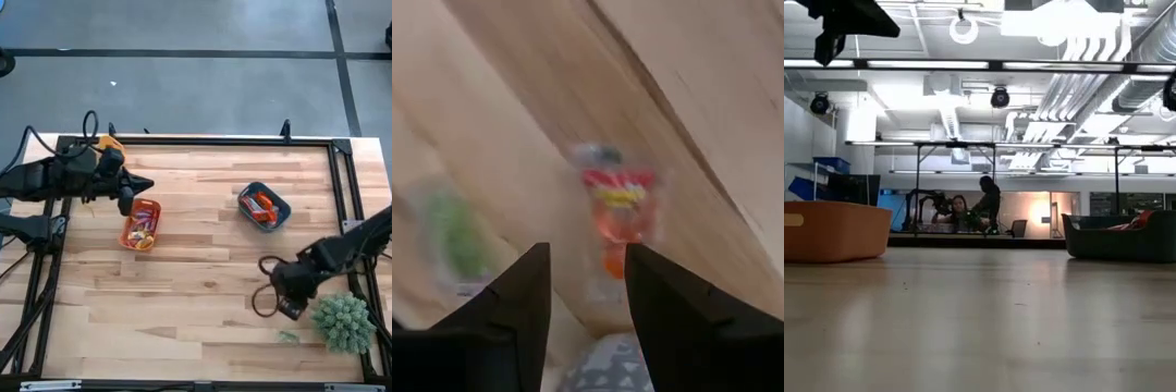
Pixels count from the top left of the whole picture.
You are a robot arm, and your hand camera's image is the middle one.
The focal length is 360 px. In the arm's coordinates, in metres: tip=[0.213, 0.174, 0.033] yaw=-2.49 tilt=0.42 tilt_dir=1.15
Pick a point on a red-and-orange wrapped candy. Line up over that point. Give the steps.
Red-and-orange wrapped candy: at (618, 207)
Where the gripper would land: (622, 198)
Error right in the picture ≈ -0.001 m
Error up in the picture ≈ -0.005 m
Picture right, in the arm's axes = (cos(yaw), sin(yaw)) = (cos(-2.49), sin(-2.49)) = (-0.795, -0.606)
Picture up, in the arm's axes = (-sin(yaw), cos(yaw)) = (0.606, -0.795)
Move = error right × picture right + error up × picture up = -0.001 × (-0.795, -0.606) + (-0.005) × (0.606, -0.795) = (-0.002, 0.005) m
New position = tip + move = (0.213, 0.174) + (-0.002, 0.005) = (0.211, 0.179) m
Distance to move = √((-0.002)² + 0.005²) = 0.005 m
Lined up before moving (within 0.02 m)? 0.005 < 0.02, so yes
